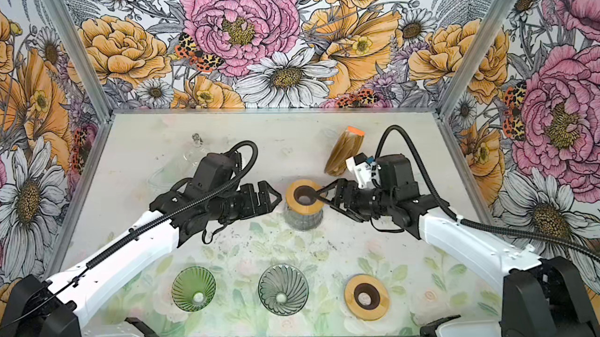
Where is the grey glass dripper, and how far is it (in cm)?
(283, 290), 83.0 cm
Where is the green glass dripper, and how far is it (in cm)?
(194, 288), 81.8 cm
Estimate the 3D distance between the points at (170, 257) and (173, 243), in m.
0.391
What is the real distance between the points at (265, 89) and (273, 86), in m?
0.032
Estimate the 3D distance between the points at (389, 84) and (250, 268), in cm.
77.1
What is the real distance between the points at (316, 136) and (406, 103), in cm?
37.2
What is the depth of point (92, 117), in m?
1.211
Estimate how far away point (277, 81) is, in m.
1.203
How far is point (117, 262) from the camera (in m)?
0.481
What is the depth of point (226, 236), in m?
0.943
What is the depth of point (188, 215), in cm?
56.9
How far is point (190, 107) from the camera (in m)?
1.285
